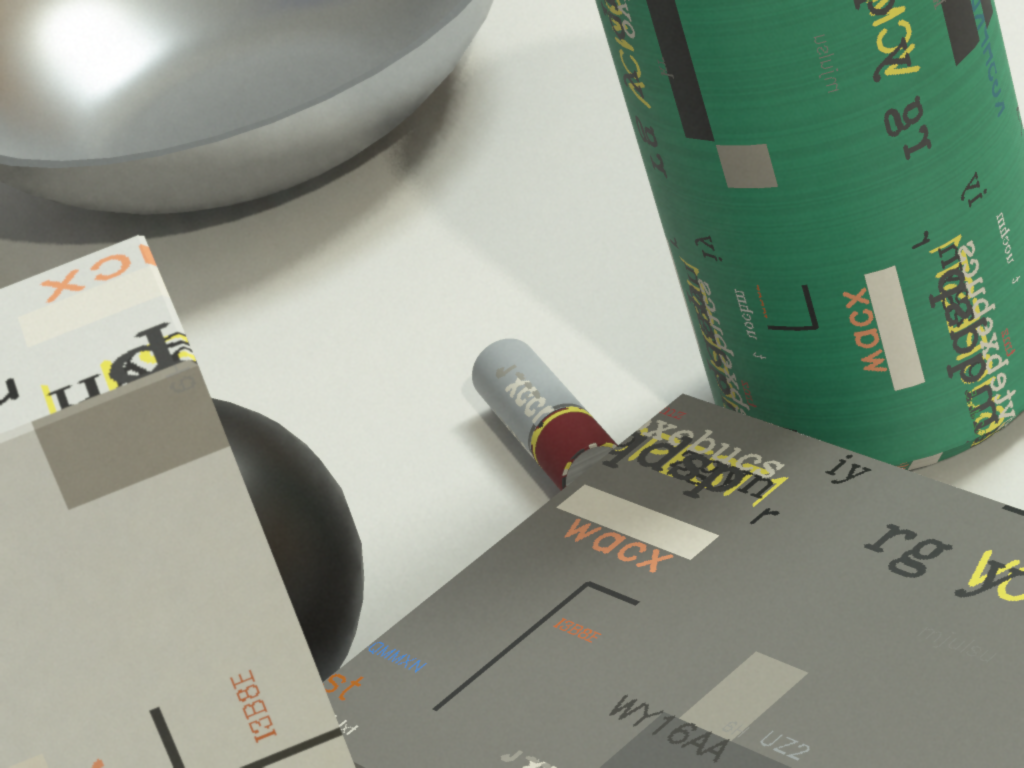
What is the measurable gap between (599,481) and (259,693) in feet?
0.610

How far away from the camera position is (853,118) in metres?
0.621

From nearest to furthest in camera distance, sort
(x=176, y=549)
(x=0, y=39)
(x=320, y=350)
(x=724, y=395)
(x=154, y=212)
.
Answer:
(x=176, y=549)
(x=724, y=395)
(x=320, y=350)
(x=154, y=212)
(x=0, y=39)

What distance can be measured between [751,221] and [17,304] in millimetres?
207

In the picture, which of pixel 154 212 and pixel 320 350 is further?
pixel 154 212

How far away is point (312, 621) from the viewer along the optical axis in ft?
2.048

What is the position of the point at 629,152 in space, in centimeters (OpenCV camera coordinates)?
(2.7, -5.3, 80.0)

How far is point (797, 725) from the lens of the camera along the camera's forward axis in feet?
1.862

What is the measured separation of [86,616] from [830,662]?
0.168 meters

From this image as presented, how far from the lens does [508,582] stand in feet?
2.041

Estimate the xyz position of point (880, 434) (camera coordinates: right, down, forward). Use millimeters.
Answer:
(69, 9, 657)

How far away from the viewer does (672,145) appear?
0.638 m

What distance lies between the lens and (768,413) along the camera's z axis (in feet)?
2.181

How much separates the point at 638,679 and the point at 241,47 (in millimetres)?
342

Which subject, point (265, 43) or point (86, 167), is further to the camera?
point (265, 43)

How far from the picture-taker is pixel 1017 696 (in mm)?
558

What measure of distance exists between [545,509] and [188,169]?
18.1 centimetres

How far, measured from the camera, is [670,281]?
749 mm

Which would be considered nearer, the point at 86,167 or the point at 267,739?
the point at 267,739

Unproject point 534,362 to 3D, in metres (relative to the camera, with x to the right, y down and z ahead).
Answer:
(0.005, -0.004, 0.712)

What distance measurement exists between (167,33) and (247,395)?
16.8 centimetres

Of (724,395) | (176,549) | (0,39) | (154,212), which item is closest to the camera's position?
(176,549)

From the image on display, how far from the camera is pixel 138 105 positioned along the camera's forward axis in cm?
87.9
